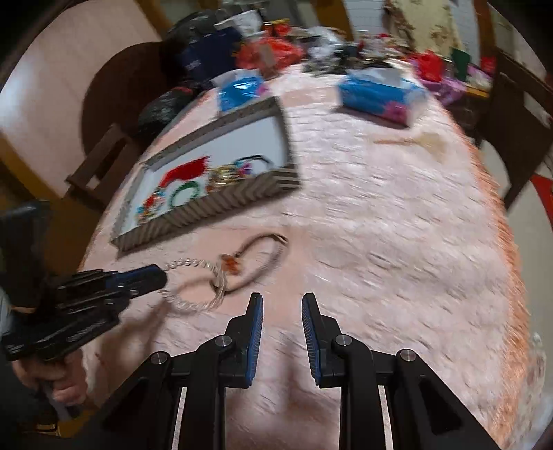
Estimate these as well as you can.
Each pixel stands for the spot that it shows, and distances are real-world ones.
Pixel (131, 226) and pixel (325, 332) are 16 in apart.
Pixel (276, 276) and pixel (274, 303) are 1 in apart.
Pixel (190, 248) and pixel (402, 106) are 14 in apart.
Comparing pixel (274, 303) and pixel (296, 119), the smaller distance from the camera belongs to pixel (274, 303).
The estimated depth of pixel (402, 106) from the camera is 8 in.
